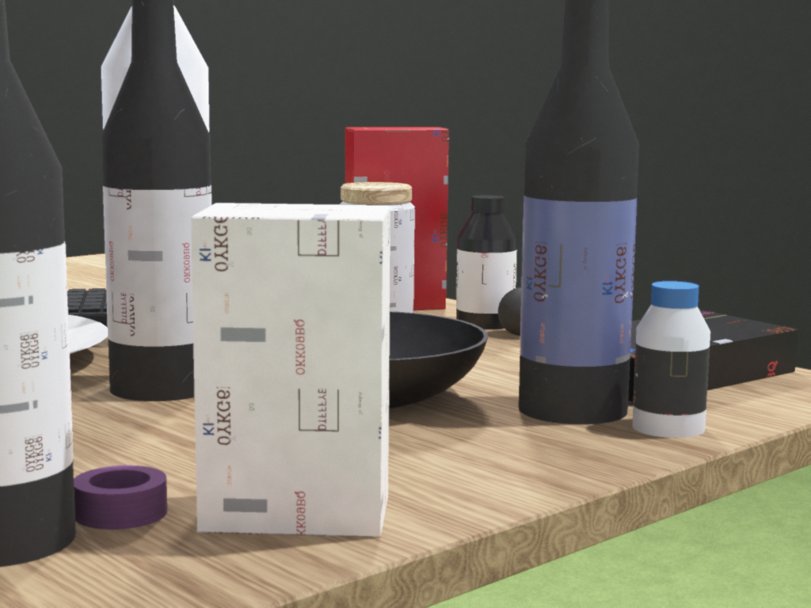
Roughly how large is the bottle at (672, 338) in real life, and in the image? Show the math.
Real span ~ 10.1 cm
Opposite edges: (668, 437), (675, 282)
Span in the image = sqrt((675 - 668)**2 + (437 - 282)**2) = 155 px
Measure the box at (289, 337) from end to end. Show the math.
Real span ~ 16.9 cm
Opposite edges: (288, 534), (290, 204)
Span in the image = sqrt((290 - 288)**2 + (534 - 204)**2) = 330 px
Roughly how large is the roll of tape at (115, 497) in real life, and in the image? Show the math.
Real span ~ 4.7 cm
Opposite edges: (75, 498), (167, 496)
Span in the image = sqrt((167 - 75)**2 + (498 - 496)**2) = 92 px
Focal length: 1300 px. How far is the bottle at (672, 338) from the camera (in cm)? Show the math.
Depth = focal length * real span / span in the image = 1300 * 10.1 / 155 = 84.7 cm
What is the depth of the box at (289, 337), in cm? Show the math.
Depth = focal length * real span / span in the image = 1300 * 16.9 / 330 = 66.6 cm
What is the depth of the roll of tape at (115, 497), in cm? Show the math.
Depth = focal length * real span / span in the image = 1300 * 4.7 / 92 = 66.4 cm
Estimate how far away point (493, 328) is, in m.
1.181
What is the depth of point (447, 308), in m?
1.283
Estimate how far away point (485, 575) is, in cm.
67.1
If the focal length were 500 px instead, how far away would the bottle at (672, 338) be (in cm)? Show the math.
Depth = focal length * real span / span in the image = 500 * 10.1 / 155 = 32.6 cm
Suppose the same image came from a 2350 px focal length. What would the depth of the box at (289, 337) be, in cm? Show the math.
Depth = focal length * real span / span in the image = 2350 * 16.9 / 330 = 120.3 cm
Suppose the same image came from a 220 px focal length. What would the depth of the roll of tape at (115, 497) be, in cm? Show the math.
Depth = focal length * real span / span in the image = 220 * 4.7 / 92 = 11.2 cm
